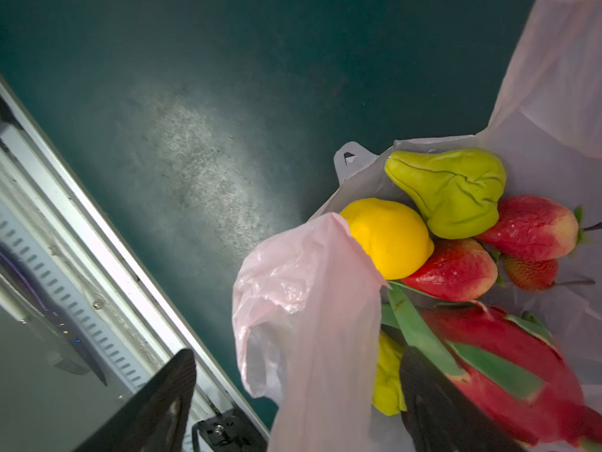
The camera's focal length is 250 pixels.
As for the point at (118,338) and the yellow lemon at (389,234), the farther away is the point at (118,338).
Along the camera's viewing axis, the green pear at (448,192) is 0.20 m out.
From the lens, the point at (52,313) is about 0.30 m away.
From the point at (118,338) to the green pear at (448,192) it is 0.39 m.
